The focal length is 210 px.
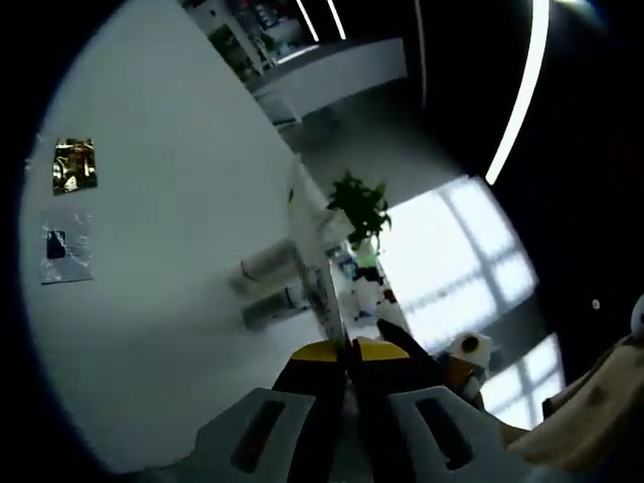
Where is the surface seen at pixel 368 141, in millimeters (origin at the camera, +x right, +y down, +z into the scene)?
(368, -1511, 2762)

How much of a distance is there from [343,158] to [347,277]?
2167 millimetres

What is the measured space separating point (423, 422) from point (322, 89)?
2.98 m

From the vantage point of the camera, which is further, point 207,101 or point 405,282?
point 405,282

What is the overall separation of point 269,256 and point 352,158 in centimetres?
278.7

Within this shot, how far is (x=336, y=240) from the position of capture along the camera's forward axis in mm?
291

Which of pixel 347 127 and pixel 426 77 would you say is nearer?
pixel 426 77

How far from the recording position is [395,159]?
261.8cm

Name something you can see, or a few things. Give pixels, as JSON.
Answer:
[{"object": "flat green-and-black sachet", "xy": [311, 270]}, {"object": "table", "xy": [161, 201]}]

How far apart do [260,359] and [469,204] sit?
270.1cm

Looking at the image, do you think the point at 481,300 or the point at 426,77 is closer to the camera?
the point at 481,300

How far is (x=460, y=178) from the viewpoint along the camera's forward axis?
236.4cm

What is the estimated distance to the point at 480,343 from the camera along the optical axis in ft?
0.72

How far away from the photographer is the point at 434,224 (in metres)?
2.31

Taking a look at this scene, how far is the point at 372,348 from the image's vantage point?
0.306 feet

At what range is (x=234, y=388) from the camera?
0.590 feet

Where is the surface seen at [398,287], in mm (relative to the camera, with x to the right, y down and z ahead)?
(609, 432, 2237)

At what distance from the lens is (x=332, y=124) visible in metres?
2.97
